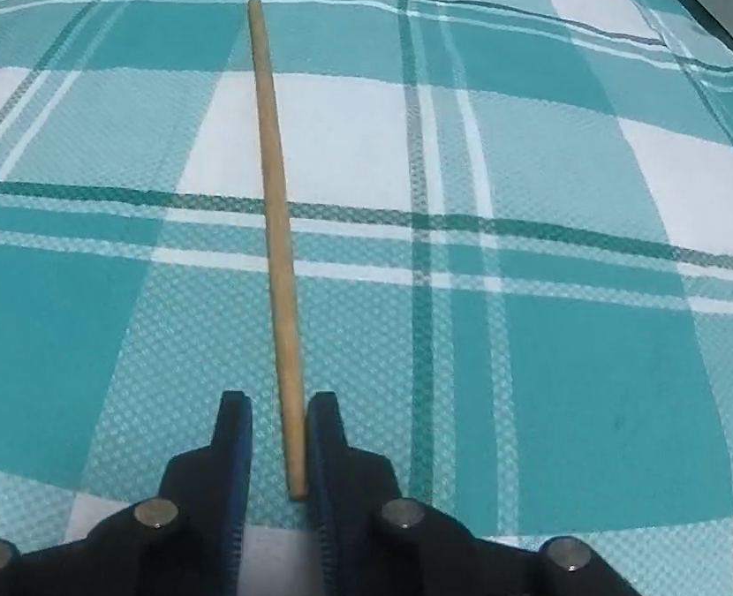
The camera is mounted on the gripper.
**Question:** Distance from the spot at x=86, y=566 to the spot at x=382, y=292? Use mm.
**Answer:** 107 mm.

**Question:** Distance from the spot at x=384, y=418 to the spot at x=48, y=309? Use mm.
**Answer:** 97 mm.

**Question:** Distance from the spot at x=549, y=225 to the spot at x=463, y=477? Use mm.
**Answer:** 92 mm.

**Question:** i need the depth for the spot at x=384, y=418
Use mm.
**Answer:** 131 mm.

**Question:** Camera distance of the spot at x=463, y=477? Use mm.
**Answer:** 125 mm.

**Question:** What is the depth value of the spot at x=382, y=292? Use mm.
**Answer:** 152 mm.

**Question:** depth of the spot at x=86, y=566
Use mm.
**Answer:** 63 mm.

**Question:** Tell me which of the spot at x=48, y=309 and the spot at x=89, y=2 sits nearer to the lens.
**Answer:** The spot at x=48, y=309.

